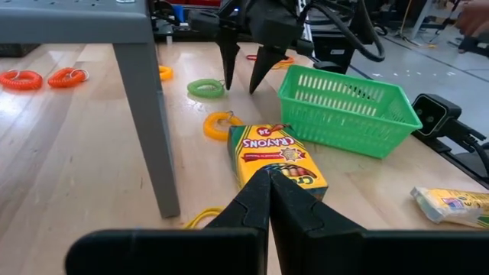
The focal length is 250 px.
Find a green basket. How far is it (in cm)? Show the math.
Position in the image: (348, 113)
Edge pixels: (280, 98), (418, 128)
Size in the image = sqrt((418 - 280)^2 + (128 - 98)^2) = 141 px
Real size: about 14.2 cm
Depth = focal length * real size / size in the image = 250 * 14.2 / 141 = 25.2 cm
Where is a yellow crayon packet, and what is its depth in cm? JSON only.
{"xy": [455, 206], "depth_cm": 21.3}
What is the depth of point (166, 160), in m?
0.163
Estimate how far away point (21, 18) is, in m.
0.097
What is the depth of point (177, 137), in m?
0.290
